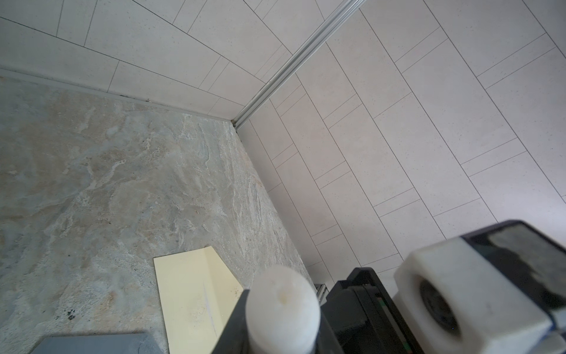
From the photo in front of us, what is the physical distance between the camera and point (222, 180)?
0.615m

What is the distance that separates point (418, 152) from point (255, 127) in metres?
0.594

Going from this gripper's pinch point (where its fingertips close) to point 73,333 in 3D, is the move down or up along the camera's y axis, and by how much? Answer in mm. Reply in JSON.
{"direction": "down", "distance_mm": 127}

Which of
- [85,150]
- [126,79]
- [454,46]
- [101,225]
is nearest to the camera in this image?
[101,225]

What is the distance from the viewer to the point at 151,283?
1.157 ft

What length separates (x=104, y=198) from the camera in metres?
0.358

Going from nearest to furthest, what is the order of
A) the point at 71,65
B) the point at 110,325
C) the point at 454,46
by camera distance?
the point at 110,325, the point at 71,65, the point at 454,46

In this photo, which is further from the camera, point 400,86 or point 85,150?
point 400,86

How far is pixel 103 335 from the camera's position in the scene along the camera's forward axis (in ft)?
0.902

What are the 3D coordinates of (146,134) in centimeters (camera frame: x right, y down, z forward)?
(-31.2, -12.4, 48.6)

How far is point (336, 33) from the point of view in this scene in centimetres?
65.8

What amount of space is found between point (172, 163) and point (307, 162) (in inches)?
18.51

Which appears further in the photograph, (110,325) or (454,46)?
(454,46)

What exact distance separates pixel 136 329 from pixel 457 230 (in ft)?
2.642

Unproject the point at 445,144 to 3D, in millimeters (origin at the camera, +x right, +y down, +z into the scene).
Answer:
(494, -119, 566)

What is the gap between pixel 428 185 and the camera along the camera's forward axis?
0.596 m

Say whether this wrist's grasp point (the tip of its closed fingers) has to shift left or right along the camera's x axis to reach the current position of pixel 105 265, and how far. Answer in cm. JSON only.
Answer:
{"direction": "left", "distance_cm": 26.7}

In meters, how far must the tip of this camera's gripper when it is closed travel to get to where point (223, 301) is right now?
0.404

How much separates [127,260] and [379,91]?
76.5cm

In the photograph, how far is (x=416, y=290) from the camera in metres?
0.092

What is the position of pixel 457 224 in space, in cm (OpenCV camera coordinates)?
(53.8, 9.6, 57.4)

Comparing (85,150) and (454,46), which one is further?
(454,46)

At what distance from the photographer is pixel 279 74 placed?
74.7 centimetres

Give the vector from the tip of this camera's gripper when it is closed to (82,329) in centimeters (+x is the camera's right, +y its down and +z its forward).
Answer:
(-25.8, 12.7, 17.2)

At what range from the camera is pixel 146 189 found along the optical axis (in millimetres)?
423

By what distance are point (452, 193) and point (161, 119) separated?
2.792 feet

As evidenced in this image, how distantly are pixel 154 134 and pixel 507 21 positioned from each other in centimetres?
90.3
